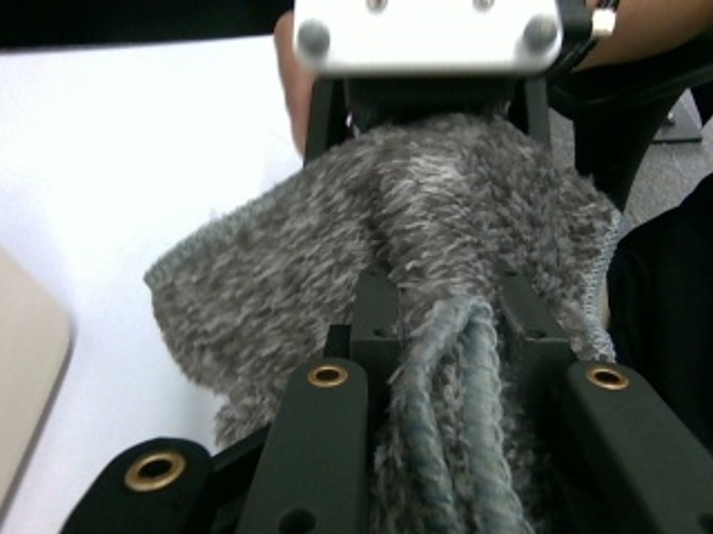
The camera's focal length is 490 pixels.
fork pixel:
can't see any fork
